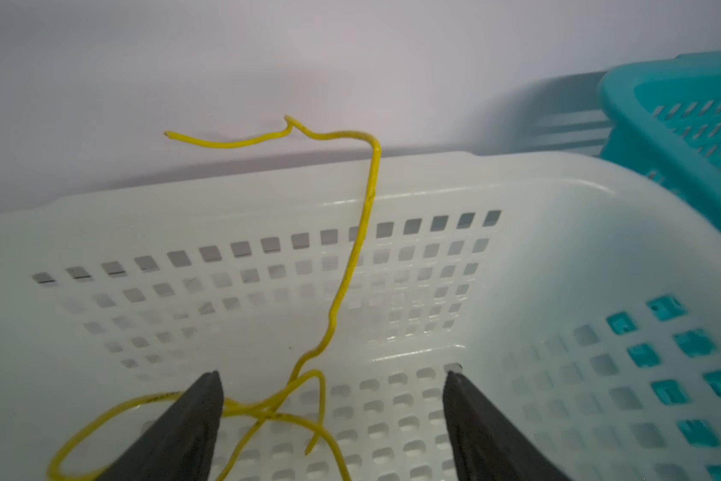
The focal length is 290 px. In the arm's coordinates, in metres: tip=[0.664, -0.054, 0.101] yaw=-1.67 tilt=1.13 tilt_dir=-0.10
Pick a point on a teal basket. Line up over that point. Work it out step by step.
Teal basket: pixel (676, 105)
Spot straight below the gripper: (332, 421)
Gap right in the image ≈ 0.179 m
Gap up in the image ≈ 0.117 m
Image right, in the arm's axes = (cos(yaw), sin(yaw)) = (cos(-1.67), sin(-1.67)) = (-0.099, -0.995)
Image up, in the arm's axes = (-sin(yaw), cos(yaw)) = (0.995, -0.099)
Move = gap right * image right + gap up * image up = 0.179 * (-0.099, -0.995) + 0.117 * (0.995, -0.099) = (0.099, -0.190) m
Target = tip + move = (0.664, -0.054) + (0.099, -0.190) = (0.763, -0.244) m
Length of the move = sqrt(0.099^2 + (-0.190)^2) = 0.214 m
Lined up to begin with (within 0.02 m)? 0.214 >= 0.02, so no
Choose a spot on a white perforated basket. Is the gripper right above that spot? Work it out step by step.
White perforated basket: pixel (539, 272)
Spot straight below the gripper: (332, 421)
Gap right in the image ≈ 0.097 m
Gap up in the image ≈ 0.048 m
Image right, in the arm's axes = (cos(yaw), sin(yaw)) = (cos(-1.67), sin(-1.67)) = (-0.099, -0.995)
Image up, in the arm's axes = (-sin(yaw), cos(yaw)) = (0.995, -0.099)
Move = gap right * image right + gap up * image up = 0.097 * (-0.099, -0.995) + 0.048 * (0.995, -0.099) = (0.038, -0.101) m
Target = tip + move = (0.664, -0.054) + (0.038, -0.101) = (0.702, -0.155) m
Length of the move = sqrt(0.038^2 + (-0.101)^2) = 0.108 m
Lined up (within 0.02 m)? 0.108 >= 0.02, so no
